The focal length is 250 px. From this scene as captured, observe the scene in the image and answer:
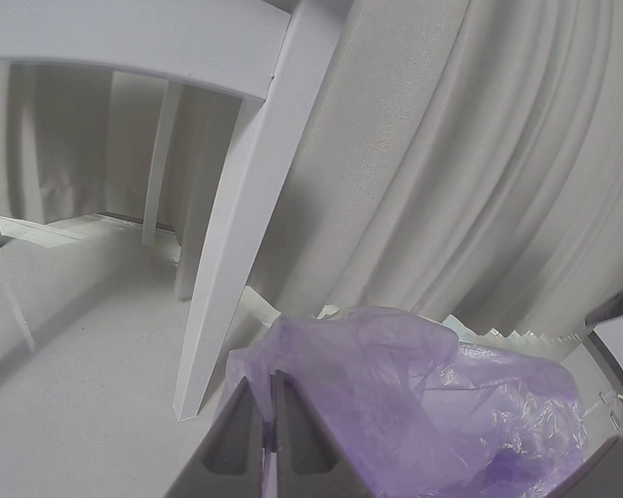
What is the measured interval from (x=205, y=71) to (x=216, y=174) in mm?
242

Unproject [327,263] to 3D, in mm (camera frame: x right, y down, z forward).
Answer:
(26, 24, 413)

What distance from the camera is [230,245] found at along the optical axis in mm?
125

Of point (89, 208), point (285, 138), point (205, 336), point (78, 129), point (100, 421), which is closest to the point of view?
point (285, 138)

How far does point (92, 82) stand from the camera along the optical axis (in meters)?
0.281

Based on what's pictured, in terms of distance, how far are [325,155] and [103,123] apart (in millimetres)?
424

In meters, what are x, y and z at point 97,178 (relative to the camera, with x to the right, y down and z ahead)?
(-0.436, -0.148, 0.389)

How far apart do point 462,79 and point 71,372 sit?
0.711 m

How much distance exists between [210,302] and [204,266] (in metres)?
0.022

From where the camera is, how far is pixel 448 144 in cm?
36.8

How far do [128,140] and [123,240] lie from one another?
0.220 m

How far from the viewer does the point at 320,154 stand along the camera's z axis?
1.192 ft

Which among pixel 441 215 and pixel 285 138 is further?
pixel 441 215

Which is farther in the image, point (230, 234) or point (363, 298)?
point (363, 298)

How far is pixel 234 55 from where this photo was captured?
0.254 ft

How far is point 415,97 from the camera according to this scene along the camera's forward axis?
29.5 centimetres

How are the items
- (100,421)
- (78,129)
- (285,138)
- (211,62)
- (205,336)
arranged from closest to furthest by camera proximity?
(211,62)
(285,138)
(205,336)
(100,421)
(78,129)

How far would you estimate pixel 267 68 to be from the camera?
0.285ft

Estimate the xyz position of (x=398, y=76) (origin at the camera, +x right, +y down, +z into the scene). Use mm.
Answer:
(125, -226, 292)

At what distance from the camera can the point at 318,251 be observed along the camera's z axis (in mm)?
409

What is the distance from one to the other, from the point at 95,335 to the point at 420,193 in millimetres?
560

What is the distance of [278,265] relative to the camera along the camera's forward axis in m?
0.444

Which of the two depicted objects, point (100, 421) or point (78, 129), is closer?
point (100, 421)
